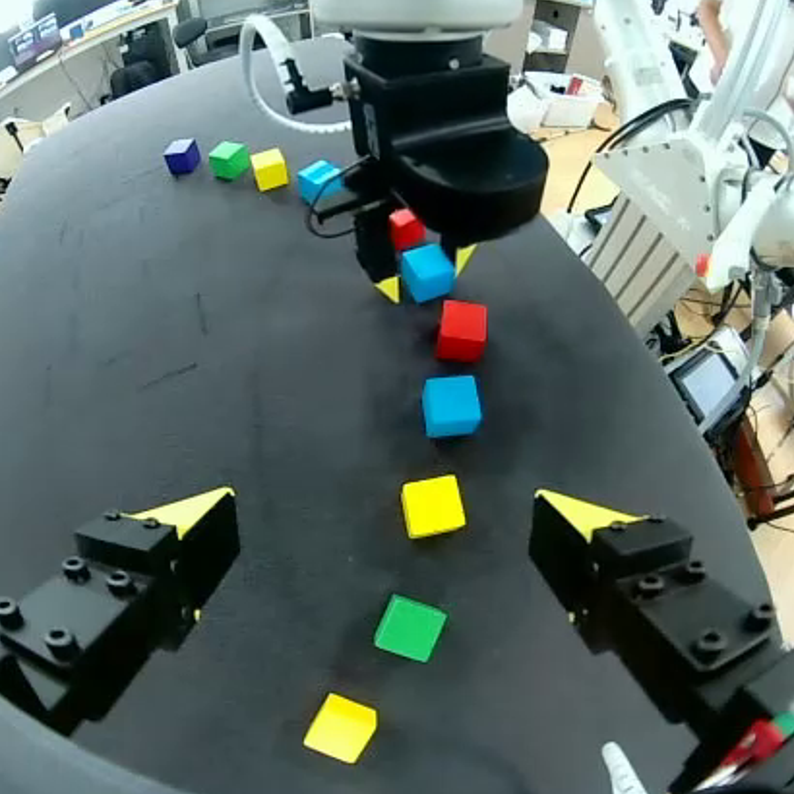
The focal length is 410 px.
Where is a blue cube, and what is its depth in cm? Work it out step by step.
Position in the image: (452, 401)
Edge pixels: (449, 378), (454, 436)
Size in the image = sqrt((454 - 449)^2 + (436 - 378)^2) = 58 px
True size: about 3.6 cm
Depth = focal length * true size / size in the image = 410 * 3.6 / 58 = 25.4 cm
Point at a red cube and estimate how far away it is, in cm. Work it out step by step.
Position in the image: (465, 320)
Edge pixels: (458, 361), (466, 302)
Size in the image = sqrt((466 - 458)^2 + (361 - 302)^2) = 60 px
True size: about 4.2 cm
Depth = focal length * true size / size in the image = 410 * 4.2 / 60 = 28.7 cm
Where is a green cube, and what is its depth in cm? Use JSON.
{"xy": [409, 628], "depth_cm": 17.9}
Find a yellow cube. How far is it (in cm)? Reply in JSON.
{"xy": [430, 502], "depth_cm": 21.4}
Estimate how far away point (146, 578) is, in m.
0.06
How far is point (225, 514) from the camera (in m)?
0.10
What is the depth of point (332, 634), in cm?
19.9
